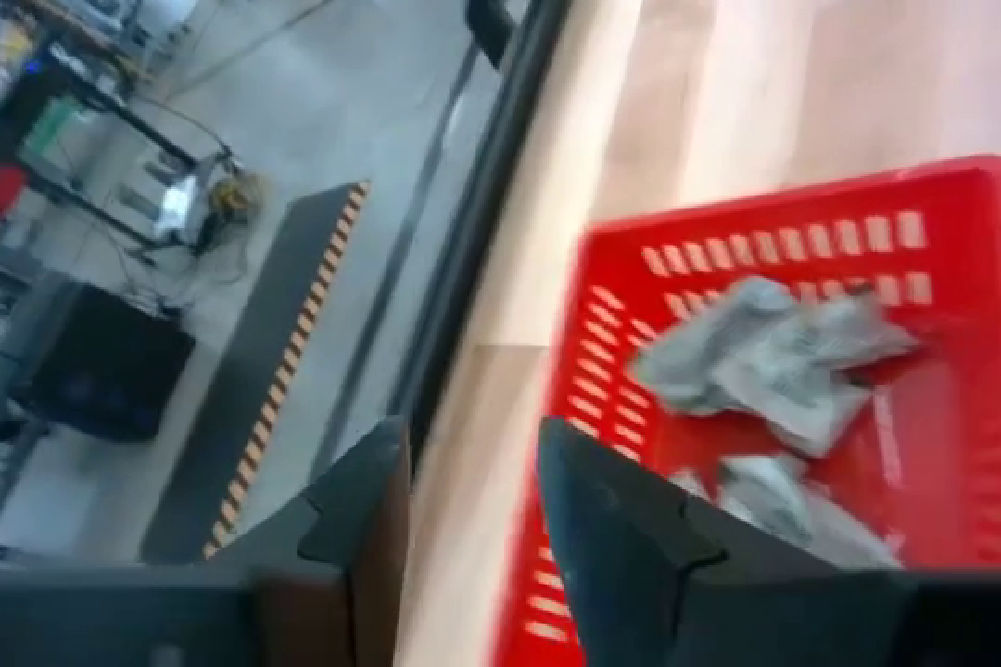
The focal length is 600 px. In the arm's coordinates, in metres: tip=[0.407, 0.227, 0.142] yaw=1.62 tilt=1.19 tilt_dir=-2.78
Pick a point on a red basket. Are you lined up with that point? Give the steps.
Red basket: at (899, 230)
Where the gripper would land if lowered straight down: (703, 614)
Error right in the picture ≈ 0.092 m
Error up in the picture ≈ 0.072 m
Picture right, in the arm's axes = (cos(yaw), sin(yaw)) = (cos(1.62), sin(1.62)) = (-0.049, 0.999)
Picture up, in the arm's axes = (-sin(yaw), cos(yaw)) = (-0.999, -0.049)
Move = error right × picture right + error up × picture up = 0.092 × (-0.049, 0.999) + 0.072 × (-0.999, -0.049) = (-0.076, 0.088) m
Target = tip + move = (0.407, 0.227) + (-0.076, 0.088) = (0.331, 0.315) m
Length of the move = √((-0.076)² + 0.088²) = 0.116 m
Lined up (within 0.02 m)? 0.116 ≥ 0.02, so no
